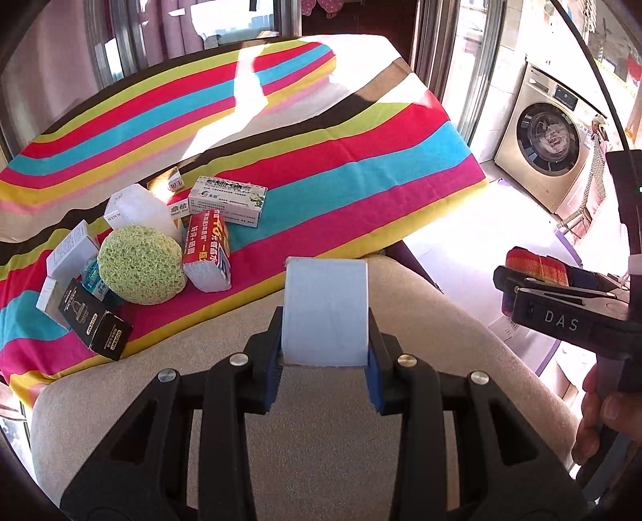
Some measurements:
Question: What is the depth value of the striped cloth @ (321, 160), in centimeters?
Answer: ~30.4 cm.

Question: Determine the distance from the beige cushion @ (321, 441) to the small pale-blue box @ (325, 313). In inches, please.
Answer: ~3.4 in.

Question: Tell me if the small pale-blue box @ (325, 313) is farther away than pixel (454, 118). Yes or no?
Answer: No.

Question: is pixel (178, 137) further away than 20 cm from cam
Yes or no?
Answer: Yes.

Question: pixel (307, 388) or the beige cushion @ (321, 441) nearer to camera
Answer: The beige cushion @ (321, 441).

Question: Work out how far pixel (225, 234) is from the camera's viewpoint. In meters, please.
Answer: ~0.203 m.

